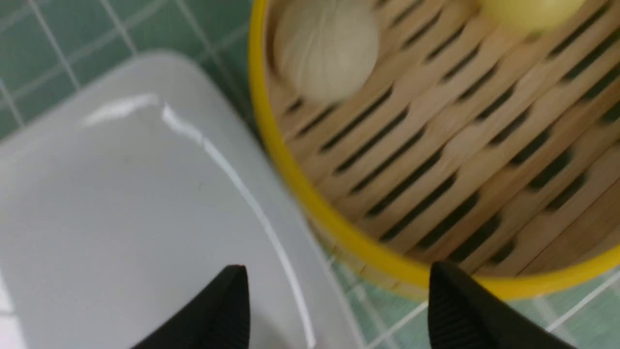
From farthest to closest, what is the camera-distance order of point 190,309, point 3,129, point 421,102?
point 3,129
point 421,102
point 190,309

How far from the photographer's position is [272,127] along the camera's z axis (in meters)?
0.202

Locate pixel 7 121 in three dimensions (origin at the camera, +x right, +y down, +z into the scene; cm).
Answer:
(-20.3, -4.0, 28.6)

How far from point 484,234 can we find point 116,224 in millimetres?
206

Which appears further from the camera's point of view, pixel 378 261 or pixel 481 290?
pixel 378 261

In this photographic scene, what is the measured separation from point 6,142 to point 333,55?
19.5 cm

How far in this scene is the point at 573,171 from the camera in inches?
9.04

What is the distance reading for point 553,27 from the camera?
223 mm

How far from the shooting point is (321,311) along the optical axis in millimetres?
232

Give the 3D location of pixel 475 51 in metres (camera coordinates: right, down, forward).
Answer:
(0.087, -0.073, 0.246)

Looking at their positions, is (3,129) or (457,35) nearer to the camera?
(457,35)

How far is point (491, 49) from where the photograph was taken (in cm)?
24.4

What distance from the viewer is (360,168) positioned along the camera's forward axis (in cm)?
23.3

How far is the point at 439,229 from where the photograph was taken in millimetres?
229

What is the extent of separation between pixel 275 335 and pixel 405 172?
0.112 meters

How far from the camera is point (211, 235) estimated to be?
0.254 metres

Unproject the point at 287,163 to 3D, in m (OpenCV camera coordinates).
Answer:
(-0.015, -0.009, 0.199)

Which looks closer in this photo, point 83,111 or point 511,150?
point 511,150

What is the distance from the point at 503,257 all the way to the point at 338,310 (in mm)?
89

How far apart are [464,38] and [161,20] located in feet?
0.647

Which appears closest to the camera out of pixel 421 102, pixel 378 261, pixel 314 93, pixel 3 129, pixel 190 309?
pixel 190 309

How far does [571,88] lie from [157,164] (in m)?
0.238

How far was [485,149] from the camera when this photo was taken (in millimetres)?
235
